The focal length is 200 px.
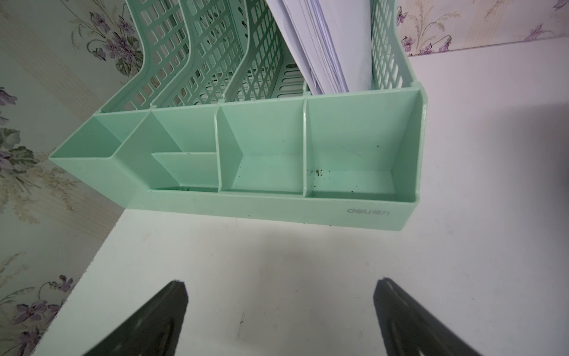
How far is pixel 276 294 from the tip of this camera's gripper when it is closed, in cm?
8.3

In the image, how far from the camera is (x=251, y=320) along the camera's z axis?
15.9cm

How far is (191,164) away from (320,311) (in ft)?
0.57

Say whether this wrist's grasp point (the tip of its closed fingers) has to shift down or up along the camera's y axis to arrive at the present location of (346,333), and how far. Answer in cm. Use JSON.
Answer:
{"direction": "down", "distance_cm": 5.5}

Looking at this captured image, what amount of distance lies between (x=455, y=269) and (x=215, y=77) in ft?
1.20

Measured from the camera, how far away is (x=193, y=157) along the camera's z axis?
0.649ft

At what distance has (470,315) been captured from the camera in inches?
5.30

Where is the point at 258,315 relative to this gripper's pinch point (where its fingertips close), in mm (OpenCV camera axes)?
(-18, 55, 65)

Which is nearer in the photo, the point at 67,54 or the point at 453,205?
the point at 453,205

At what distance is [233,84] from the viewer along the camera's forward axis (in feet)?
0.68

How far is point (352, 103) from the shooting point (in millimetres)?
159

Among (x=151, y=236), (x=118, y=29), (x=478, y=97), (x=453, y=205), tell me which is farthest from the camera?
(x=118, y=29)

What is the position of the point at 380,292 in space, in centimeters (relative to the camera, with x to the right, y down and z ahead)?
(4.6, 5.1, 9.2)

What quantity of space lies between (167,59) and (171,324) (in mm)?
362

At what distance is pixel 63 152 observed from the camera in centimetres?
20.2

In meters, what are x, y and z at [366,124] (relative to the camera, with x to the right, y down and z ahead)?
(0.073, -0.041, 0.171)

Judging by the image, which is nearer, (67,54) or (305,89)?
(305,89)

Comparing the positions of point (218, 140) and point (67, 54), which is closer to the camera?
point (218, 140)

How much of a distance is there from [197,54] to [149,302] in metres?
0.29

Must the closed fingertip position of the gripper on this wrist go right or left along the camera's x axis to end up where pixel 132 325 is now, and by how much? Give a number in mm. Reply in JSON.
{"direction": "left", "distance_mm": 49}

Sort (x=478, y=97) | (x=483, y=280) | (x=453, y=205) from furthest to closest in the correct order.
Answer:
(x=478, y=97), (x=453, y=205), (x=483, y=280)

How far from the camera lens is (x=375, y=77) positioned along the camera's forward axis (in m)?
0.28

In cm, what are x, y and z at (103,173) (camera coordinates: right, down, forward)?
(-17.0, -0.2, 19.1)

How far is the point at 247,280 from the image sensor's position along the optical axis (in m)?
0.18

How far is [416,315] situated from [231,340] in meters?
0.14

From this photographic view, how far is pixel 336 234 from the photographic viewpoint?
0.608ft

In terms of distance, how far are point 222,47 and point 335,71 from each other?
0.24 meters
